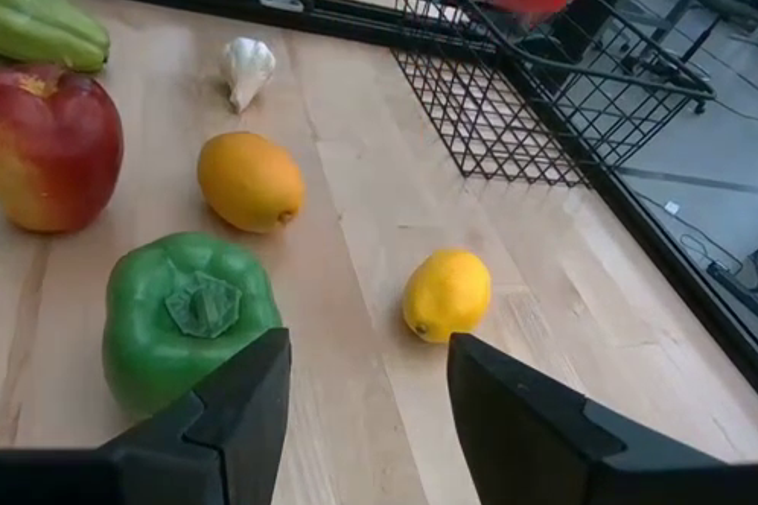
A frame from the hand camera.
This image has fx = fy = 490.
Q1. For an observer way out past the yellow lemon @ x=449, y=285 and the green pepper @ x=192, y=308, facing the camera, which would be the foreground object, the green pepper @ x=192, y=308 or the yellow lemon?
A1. the yellow lemon

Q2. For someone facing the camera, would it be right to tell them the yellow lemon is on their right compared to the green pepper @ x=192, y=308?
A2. no

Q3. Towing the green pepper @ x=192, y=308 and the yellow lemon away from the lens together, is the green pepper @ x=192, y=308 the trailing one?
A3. yes

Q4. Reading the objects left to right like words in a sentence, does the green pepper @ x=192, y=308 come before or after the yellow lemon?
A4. before

